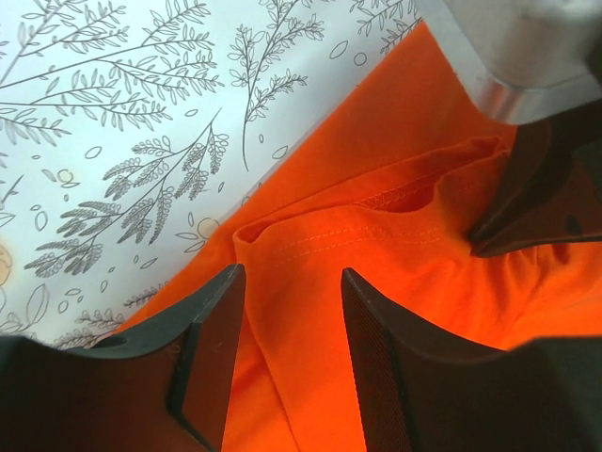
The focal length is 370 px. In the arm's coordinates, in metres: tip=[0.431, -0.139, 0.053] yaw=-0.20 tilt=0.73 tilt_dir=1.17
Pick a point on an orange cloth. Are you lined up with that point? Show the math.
Orange cloth: at (381, 195)
Where the gripper would land if lowered straight down: (280, 257)
Gap right in the image ≈ 0.049 m
Gap up in the image ≈ 0.029 m
Image right, in the arm's axes = (cos(yaw), sin(yaw)) = (cos(-0.20), sin(-0.20)) = (0.980, -0.199)
Image up, in the arm's axes = (-sin(yaw), cos(yaw)) = (0.199, 0.980)
Move = gap right · image right + gap up · image up = 0.049 · (0.980, -0.199) + 0.029 · (0.199, 0.980) = (0.054, 0.019) m
Target = tip + move = (0.431, -0.139) + (0.054, 0.019) = (0.485, -0.120) m
Length of the move = √(0.054² + 0.019²) = 0.057 m
Lined up (within 0.02 m)? 0.057 ≥ 0.02, so no
